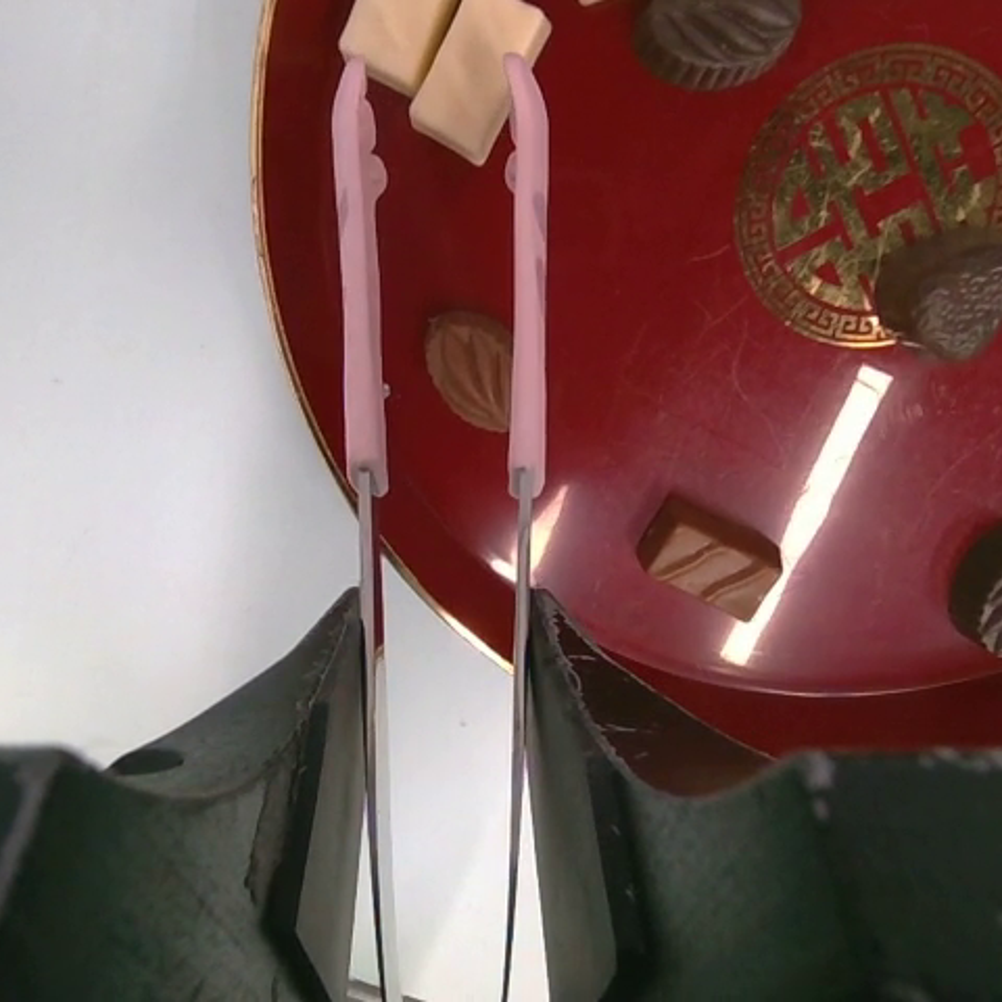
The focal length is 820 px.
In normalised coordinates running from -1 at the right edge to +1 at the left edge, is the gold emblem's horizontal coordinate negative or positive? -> Negative
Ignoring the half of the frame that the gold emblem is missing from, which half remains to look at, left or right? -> Right
